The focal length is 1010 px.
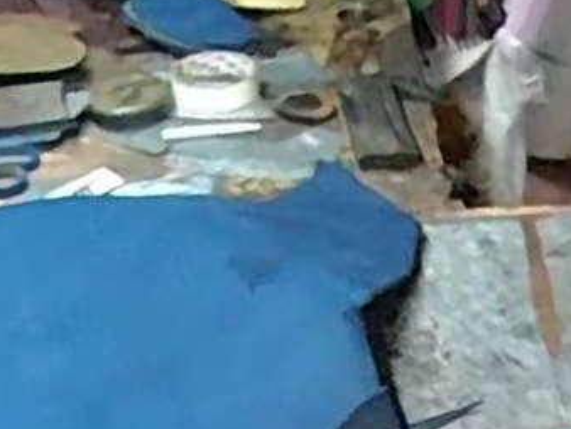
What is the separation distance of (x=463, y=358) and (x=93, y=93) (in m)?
0.483

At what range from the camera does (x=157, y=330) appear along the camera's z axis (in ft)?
2.152

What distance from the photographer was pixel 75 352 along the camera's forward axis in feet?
2.146

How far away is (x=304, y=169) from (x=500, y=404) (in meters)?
0.333

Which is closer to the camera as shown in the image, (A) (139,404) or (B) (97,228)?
(A) (139,404)

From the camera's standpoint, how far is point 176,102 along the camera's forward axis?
0.960 m

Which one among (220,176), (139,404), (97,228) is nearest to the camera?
(139,404)

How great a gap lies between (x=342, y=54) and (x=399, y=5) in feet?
0.419

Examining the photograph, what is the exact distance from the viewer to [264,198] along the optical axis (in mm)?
846

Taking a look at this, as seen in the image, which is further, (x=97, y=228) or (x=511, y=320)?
(x=97, y=228)

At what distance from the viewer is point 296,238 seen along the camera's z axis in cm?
72.5

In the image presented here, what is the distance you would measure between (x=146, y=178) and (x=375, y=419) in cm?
39.3

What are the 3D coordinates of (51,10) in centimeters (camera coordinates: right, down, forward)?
(-26.6, -23.1, 115.1)

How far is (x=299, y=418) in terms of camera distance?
56.2 centimetres

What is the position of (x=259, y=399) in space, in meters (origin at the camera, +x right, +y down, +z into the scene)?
(-0.015, 0.107, 0.585)

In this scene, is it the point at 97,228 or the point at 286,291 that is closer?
the point at 286,291

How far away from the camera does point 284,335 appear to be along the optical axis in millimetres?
626

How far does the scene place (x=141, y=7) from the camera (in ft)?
3.684

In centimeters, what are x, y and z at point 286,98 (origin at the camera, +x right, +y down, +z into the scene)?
(0.1, -11.0, 96.9)

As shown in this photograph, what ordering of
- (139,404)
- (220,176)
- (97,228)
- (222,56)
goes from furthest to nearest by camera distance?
(222,56), (220,176), (97,228), (139,404)

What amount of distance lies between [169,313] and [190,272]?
0.042m

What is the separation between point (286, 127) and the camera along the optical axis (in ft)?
3.065

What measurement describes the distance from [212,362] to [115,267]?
0.146 metres
